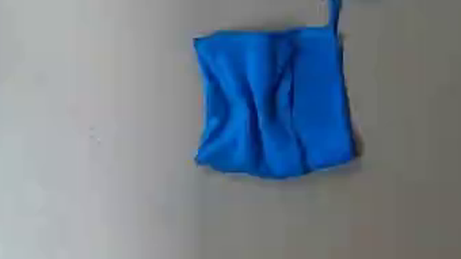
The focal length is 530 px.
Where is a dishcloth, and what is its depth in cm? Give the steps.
Pixel: (277, 102)
Endpoints: (202, 88), (344, 74)
Size in pixels = sqrt((344 - 202)^2 + (88 - 74)^2) = 143 px
True size ≈ 14.5 cm
Distance from the camera = focal length * true size / size in pixels = 530 * 14.5 / 143 = 53.7 cm
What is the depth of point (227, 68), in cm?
52.3
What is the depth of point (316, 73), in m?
0.53
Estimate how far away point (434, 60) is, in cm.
53.2
